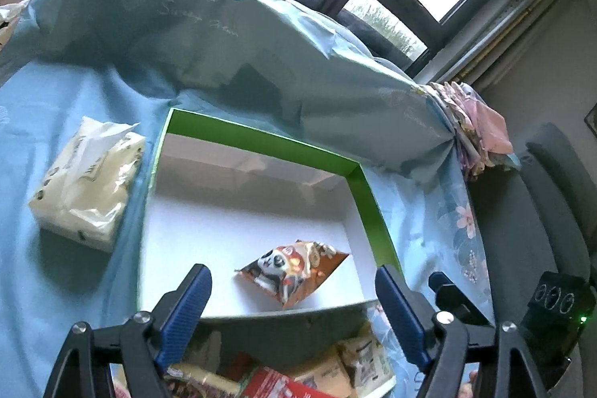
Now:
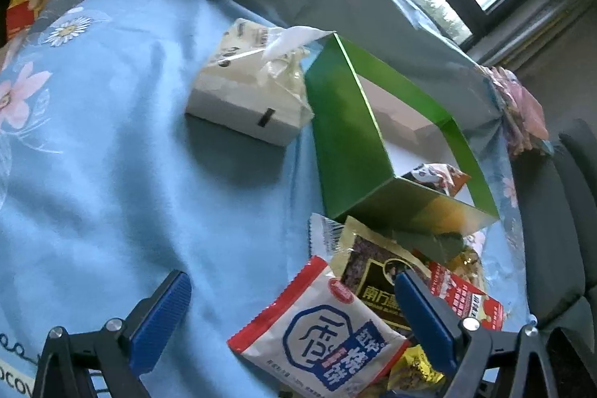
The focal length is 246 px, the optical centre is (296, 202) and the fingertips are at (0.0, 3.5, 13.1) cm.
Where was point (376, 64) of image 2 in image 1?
[232, 129]
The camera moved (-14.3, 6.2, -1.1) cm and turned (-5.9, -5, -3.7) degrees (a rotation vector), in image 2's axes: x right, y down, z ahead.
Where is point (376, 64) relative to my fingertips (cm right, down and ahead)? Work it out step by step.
Match in image 1: (232, 129)
Lens distortion: too large to triangulate
Depth: about 26.1 cm
Right of the camera: about 10.0 cm
Down from the camera: about -17.2 cm
Offset = (right, down, depth) - fingertips = (10.0, -17.2, 26.1) - (0.0, 3.5, 13.1) = (10.0, -20.7, 13.0) cm
Between the fingers? no
